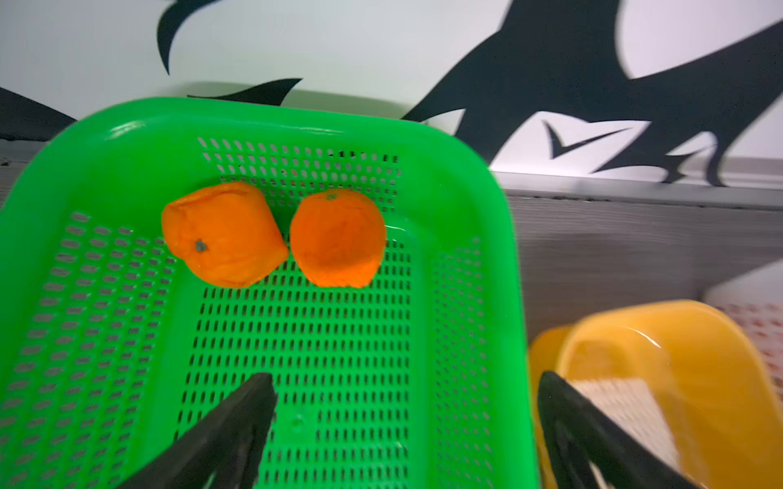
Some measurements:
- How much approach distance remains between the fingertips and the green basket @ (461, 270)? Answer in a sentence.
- Looking down the gripper's axis, the fingertips are behind the green basket @ (461, 270) by 0.094 m.
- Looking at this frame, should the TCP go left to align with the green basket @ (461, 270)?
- no
